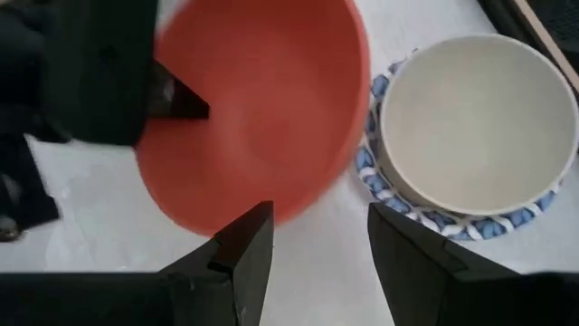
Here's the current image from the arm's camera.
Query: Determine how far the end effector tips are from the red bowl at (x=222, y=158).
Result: Approx. 5.2 inches.
